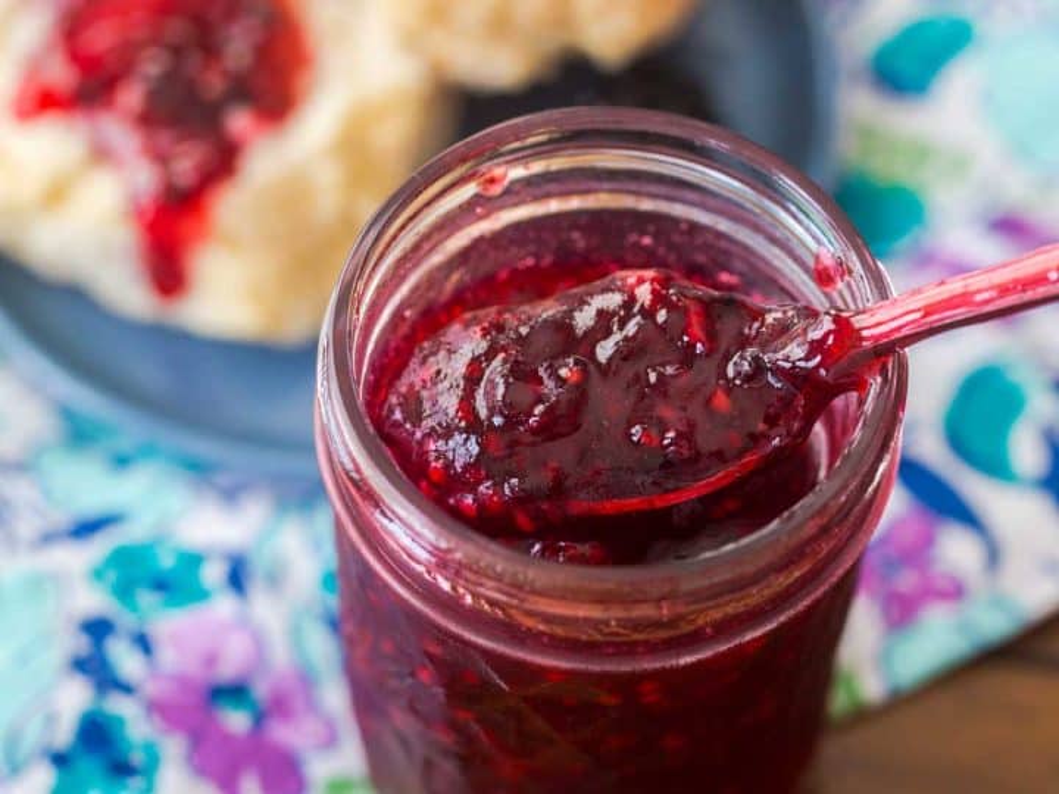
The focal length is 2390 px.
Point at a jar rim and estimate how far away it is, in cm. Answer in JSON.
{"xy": [543, 571], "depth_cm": 27.7}
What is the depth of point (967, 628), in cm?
38.0
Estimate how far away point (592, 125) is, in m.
0.319
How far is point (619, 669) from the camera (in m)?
0.289
